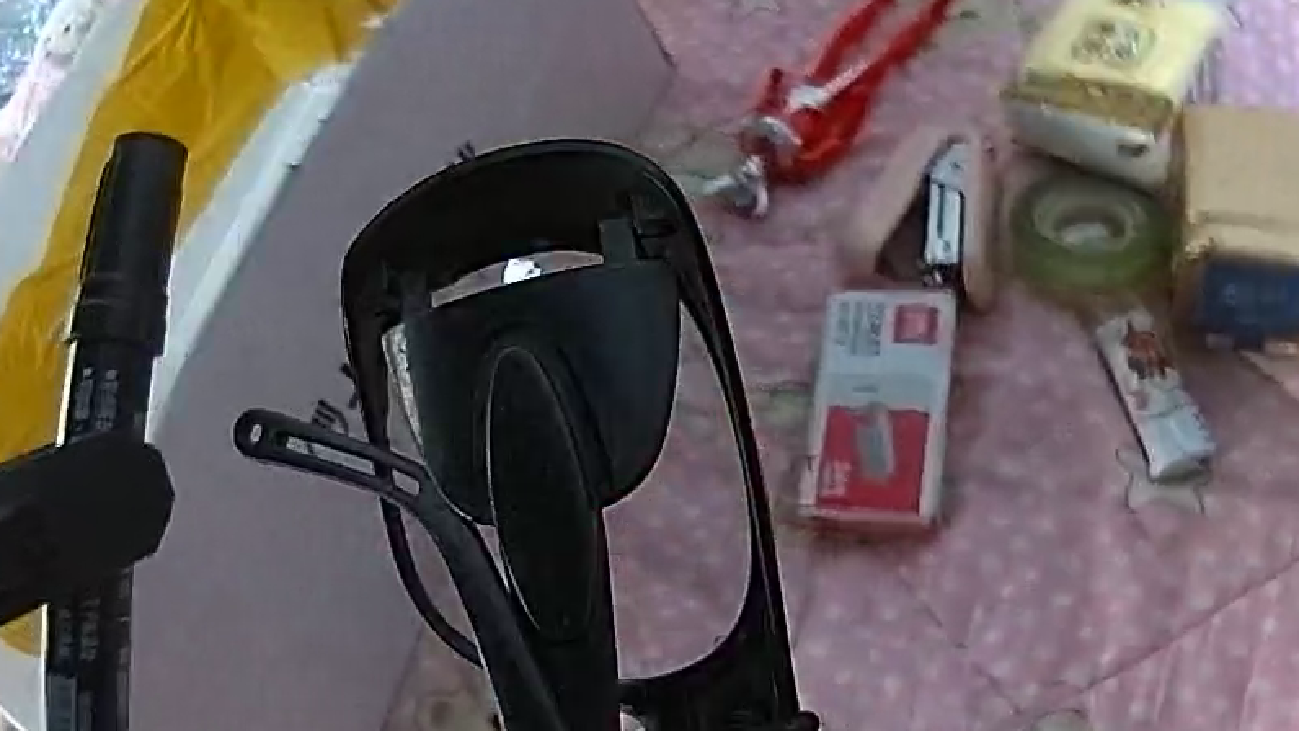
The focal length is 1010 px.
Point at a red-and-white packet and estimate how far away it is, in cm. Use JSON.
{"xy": [888, 346], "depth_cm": 27.8}
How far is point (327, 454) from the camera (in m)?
0.129
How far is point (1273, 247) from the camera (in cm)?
21.3
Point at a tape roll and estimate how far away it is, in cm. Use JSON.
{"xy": [1087, 237], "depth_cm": 27.3}
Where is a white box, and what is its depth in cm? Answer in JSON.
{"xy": [271, 619], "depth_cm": 26.3}
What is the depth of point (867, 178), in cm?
31.8
